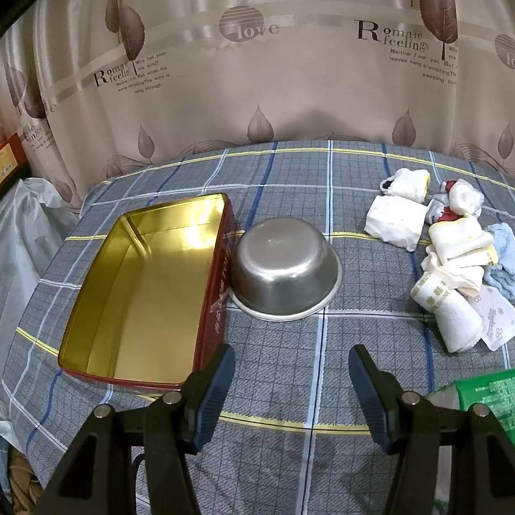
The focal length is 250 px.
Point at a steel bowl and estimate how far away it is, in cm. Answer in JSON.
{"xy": [287, 272], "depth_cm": 22.4}
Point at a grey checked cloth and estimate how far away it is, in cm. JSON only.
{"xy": [291, 457], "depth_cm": 16.1}
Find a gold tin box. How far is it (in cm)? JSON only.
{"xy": [146, 322], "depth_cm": 24.2}
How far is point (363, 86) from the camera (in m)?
0.336
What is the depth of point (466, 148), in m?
0.386
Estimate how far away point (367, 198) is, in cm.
34.5
